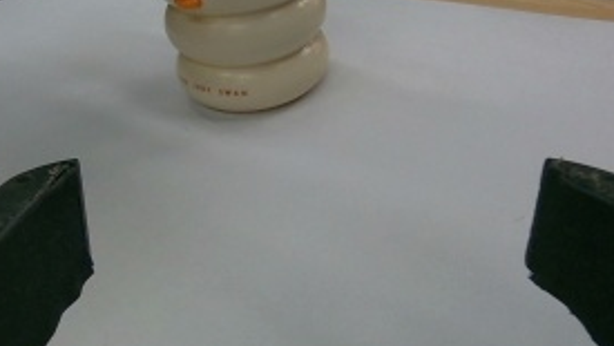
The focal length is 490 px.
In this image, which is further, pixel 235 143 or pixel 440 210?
pixel 235 143

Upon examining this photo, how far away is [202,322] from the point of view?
7.65 inches

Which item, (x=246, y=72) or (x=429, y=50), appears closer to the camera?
(x=246, y=72)

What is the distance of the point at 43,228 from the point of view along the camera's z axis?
0.074 metres

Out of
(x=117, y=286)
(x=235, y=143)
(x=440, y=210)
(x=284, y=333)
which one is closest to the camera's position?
(x=284, y=333)

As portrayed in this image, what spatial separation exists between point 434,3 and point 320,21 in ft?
0.539

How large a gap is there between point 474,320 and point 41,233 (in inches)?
6.35

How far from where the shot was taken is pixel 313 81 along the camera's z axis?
30.8cm

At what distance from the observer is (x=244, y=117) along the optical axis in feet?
0.999

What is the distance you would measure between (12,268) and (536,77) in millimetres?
317

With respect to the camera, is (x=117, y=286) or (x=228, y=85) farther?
(x=228, y=85)

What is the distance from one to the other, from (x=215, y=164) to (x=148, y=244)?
62 millimetres

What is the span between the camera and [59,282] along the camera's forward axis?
7.9 cm

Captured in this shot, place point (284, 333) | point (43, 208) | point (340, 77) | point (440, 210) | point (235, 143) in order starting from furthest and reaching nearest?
point (340, 77) > point (235, 143) > point (440, 210) > point (284, 333) > point (43, 208)

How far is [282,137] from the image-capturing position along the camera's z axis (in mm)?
285

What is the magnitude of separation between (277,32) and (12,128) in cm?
19.7

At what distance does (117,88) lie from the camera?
0.347 m

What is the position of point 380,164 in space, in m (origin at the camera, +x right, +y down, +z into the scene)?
(0.038, -0.005, 0.260)

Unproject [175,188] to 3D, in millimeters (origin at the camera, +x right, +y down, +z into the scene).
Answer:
(-71, 8, 257)

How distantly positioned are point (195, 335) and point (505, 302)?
120 millimetres

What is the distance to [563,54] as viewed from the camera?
33.1cm

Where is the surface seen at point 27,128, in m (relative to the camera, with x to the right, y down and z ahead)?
(-0.190, -0.030, 0.314)

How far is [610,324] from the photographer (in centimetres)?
7.9
